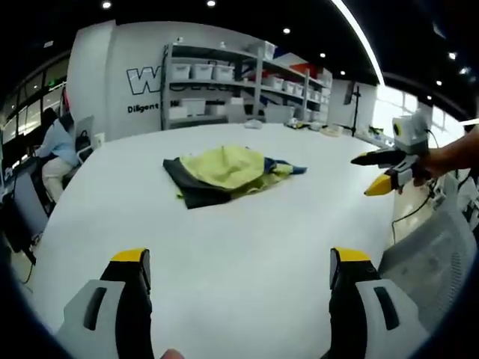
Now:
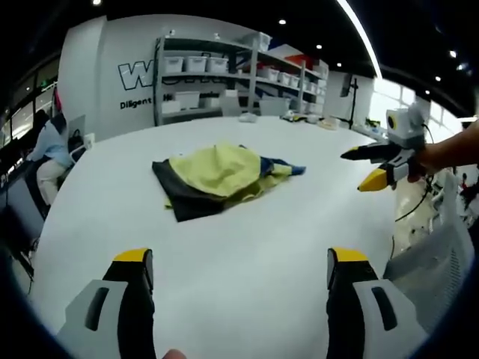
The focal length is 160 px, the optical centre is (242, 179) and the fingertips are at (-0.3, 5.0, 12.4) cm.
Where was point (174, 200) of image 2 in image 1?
[184, 190]
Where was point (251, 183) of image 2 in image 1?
[255, 178]
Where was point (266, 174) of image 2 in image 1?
[269, 172]
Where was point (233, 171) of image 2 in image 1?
[239, 168]
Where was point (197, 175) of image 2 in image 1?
[206, 171]
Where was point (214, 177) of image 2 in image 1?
[222, 173]
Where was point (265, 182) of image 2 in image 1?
[268, 178]
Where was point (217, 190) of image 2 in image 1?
[224, 183]
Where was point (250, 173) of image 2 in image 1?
[255, 170]
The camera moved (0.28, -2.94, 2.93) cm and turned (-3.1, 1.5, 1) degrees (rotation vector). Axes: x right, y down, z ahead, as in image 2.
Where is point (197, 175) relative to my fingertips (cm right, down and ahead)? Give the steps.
In image 1: (206, 171)
Lens distortion: small
Corrected for the turn = (206, 171) rotated by (3.1, -1.5, -1) degrees = (201, 163)
Parallax in y = 163 - 175 = -12 px
Pixels from centre = 163 - 179 = -16 px
Depth = (focal length × move down - pixels from centre × move ahead) / parallax = (160 × (-2.94) - (-16) × 2.93) / (-12) = (-470.4 - (-46.88)) / (-12) = -423.52 / (-12) = 35.3 cm
Right of the camera ≈ -10.4 cm
Down from the camera ≈ -0.8 cm
From the fingertips = (right, down, depth) - fingertips = (-10.4, -0.8, 35.3) - (-0.3, 5.0, 12.4) = (-10.1, -5.8, 22.9) cm
Would the fingertips close on that exact spot? no
